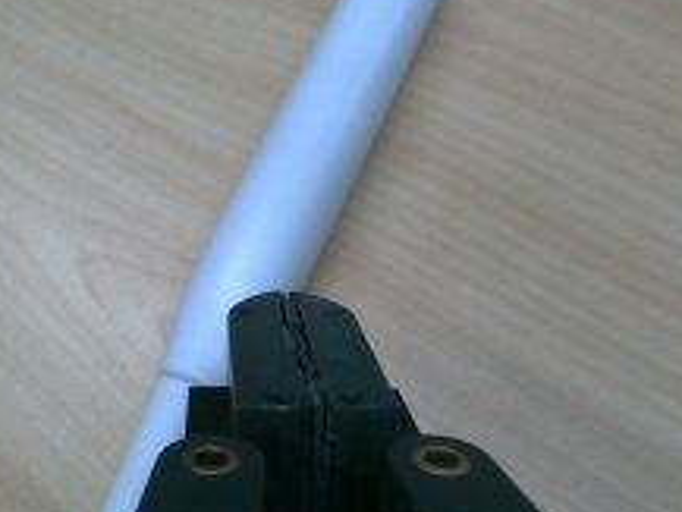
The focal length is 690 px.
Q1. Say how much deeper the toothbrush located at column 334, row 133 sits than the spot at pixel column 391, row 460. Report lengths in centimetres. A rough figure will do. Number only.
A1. 10

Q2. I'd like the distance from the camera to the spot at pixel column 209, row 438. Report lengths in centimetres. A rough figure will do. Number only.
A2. 7

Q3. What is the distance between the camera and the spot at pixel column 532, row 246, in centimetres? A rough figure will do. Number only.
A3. 18

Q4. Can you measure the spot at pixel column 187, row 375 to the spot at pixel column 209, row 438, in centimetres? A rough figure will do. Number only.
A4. 7

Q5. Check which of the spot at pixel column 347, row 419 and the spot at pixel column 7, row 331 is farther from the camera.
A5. spot at pixel column 7, row 331

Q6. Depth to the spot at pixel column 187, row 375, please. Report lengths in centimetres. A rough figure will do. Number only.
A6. 14

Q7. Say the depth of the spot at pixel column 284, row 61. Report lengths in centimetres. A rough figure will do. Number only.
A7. 20

